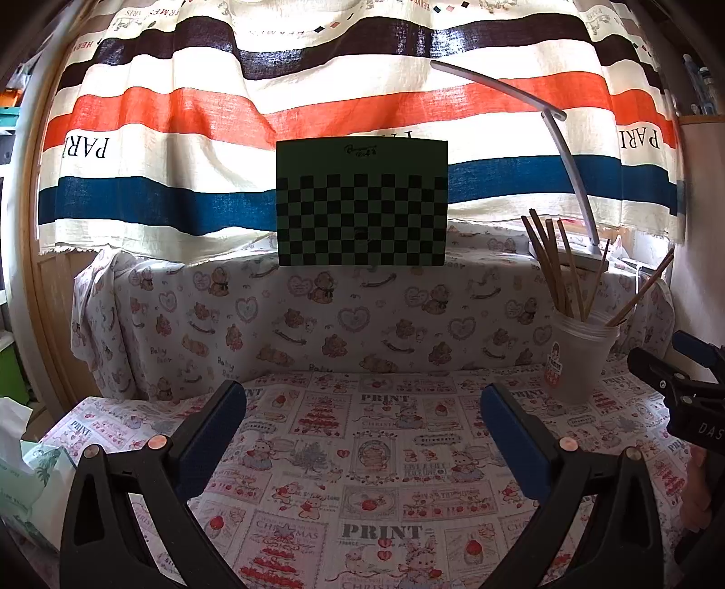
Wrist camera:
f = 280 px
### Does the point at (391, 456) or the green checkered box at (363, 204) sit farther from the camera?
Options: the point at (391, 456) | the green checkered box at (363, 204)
the green checkered box at (363, 204)

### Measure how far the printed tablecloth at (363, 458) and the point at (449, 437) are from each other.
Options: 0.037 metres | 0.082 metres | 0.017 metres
0.082 metres

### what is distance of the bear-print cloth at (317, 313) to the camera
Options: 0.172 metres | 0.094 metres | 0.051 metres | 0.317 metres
0.317 metres

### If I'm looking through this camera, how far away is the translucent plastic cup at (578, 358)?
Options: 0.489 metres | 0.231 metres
0.231 metres

